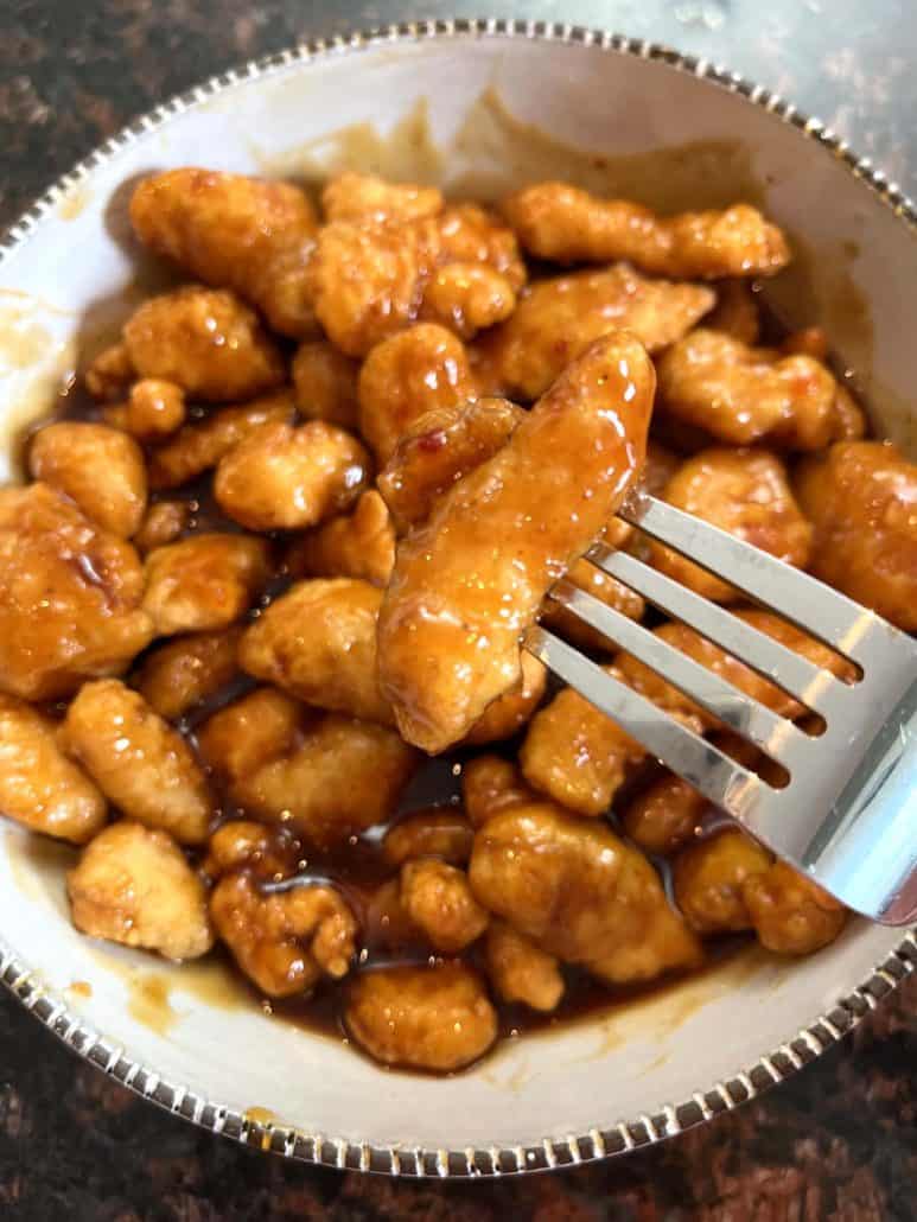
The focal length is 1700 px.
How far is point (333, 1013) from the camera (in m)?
0.28
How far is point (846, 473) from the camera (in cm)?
28.9
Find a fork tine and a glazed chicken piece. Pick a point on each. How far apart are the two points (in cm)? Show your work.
Fork tine: pixel (756, 574), depth ≈ 23.5 cm
Glazed chicken piece: pixel (508, 543), depth ≈ 23.5 cm
Gap in the image plane ≈ 3.4 cm
Depth gap = 23.5 - 23.5 = 0.0 cm
Total distance = sqrt(gap in the image plane^2 + depth gap^2) = sqrt(3.4^2 + 0.0^2) = 3.4 cm
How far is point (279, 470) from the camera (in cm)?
29.4
